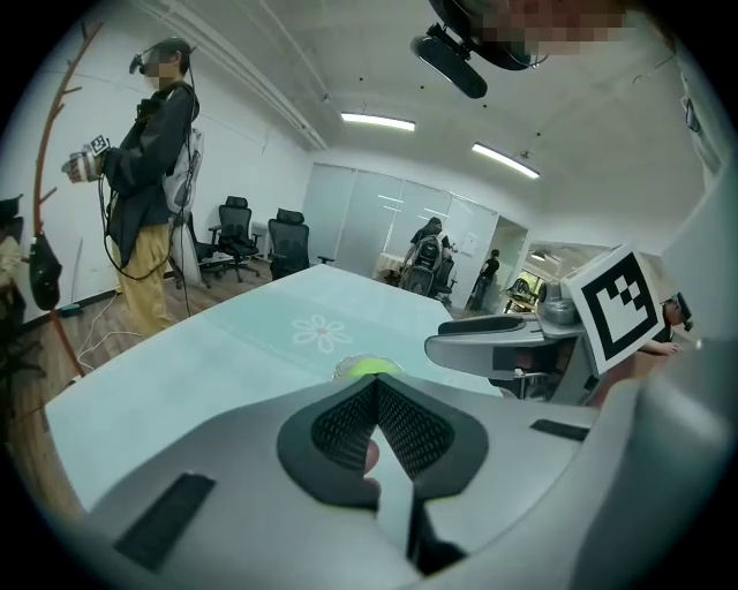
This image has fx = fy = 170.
Estimate how far from the lens pixel (461,199) is.
(A) 2.00 metres
(B) 1.27 metres
(C) 3.14 metres
C

Estimate how far from the lens pixel (292,327) is.
(A) 0.19 metres
(B) 0.13 metres
(C) 0.42 metres
(D) 0.28 metres
C

Estimate how far from the lens pixel (323,150) is.
(A) 9.85 metres
(B) 17.51 metres
(C) 3.11 metres
(D) 5.54 metres
C

Estimate how far from the lens pixel (497,296) is.
(A) 15.08 metres
(B) 7.51 metres
(C) 3.74 metres
C

Estimate how far from the lens pixel (275,346) is.
(A) 0.53 metres
(B) 0.34 metres
B

Estimate how far from the lens pixel (232,163) is.
(A) 1.07 metres
(B) 1.66 metres
B

